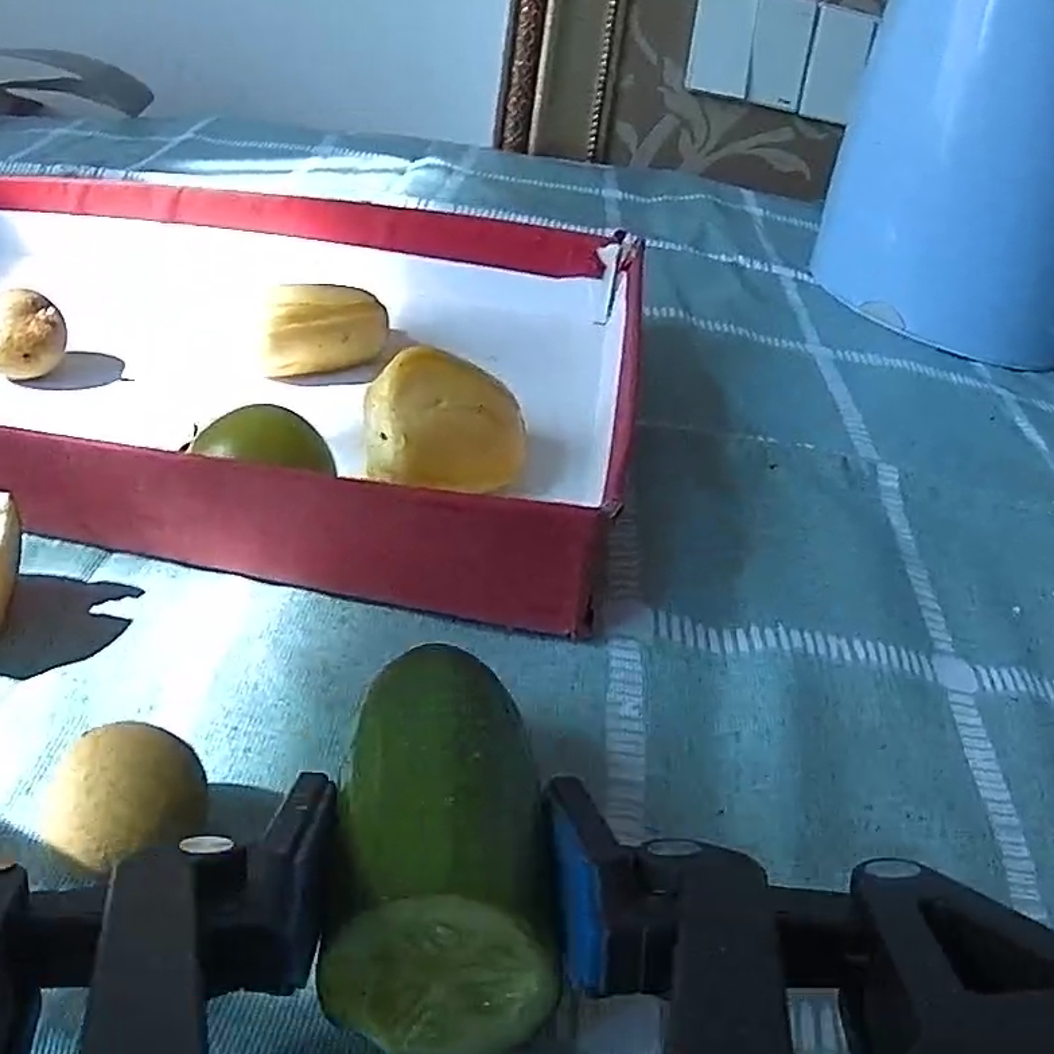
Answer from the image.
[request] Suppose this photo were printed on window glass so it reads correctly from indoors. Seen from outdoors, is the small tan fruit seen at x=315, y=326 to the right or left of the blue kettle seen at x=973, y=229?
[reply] Right
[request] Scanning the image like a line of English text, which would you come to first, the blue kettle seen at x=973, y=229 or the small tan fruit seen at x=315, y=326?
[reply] The small tan fruit
